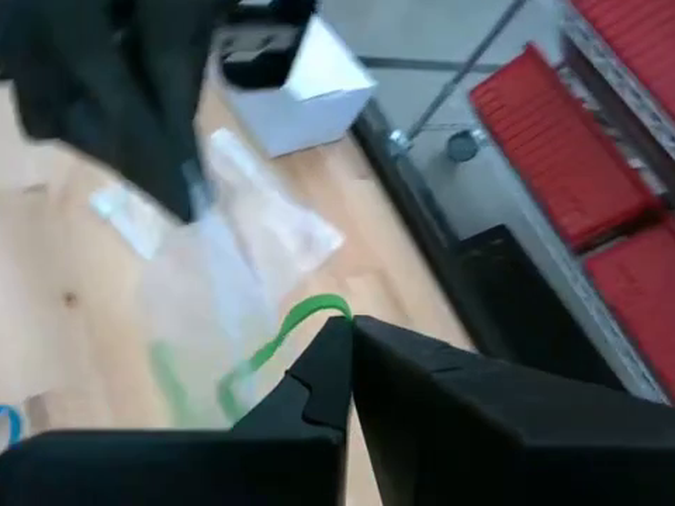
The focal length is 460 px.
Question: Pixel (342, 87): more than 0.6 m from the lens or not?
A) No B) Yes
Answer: A

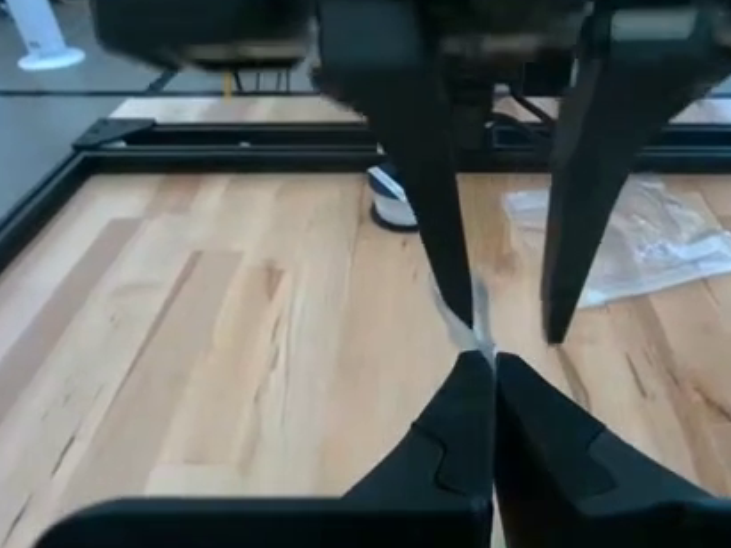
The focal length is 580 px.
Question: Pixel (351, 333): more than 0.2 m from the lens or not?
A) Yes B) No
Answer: A

